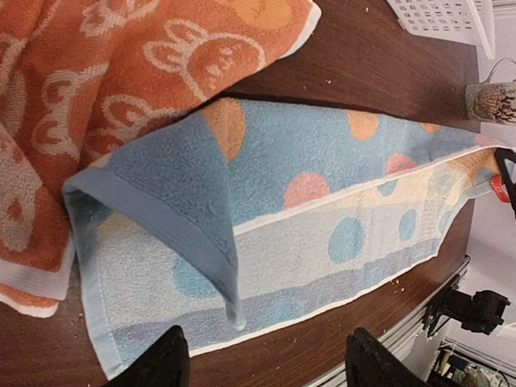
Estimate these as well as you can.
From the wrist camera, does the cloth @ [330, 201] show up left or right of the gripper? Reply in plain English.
In this image, the cloth @ [330, 201] sits on the gripper's right.
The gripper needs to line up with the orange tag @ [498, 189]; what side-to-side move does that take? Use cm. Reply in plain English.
The off-center distance of the orange tag @ [498, 189] from the gripper centerline is 30.1 cm right.
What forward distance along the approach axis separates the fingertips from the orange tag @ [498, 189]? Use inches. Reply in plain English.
In the pointing direction, the distance still to close between the jaws and the orange tag @ [498, 189] is 7.3 in.
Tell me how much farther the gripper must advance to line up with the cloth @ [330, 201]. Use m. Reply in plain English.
In the pointing direction, the distance still to close between the jaws and the cloth @ [330, 201] is 0.132 m.
